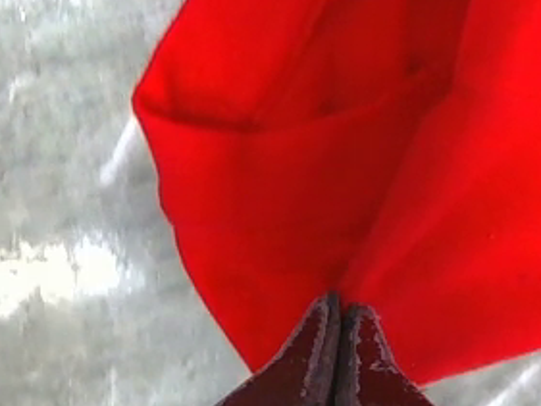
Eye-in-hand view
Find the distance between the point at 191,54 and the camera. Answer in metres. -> 0.176 m
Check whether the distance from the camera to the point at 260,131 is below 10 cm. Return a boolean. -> False
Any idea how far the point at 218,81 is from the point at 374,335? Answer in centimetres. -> 8.0 cm
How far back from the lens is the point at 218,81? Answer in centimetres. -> 17.8 cm
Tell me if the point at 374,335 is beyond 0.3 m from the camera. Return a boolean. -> False
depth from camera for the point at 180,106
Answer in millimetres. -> 179 mm
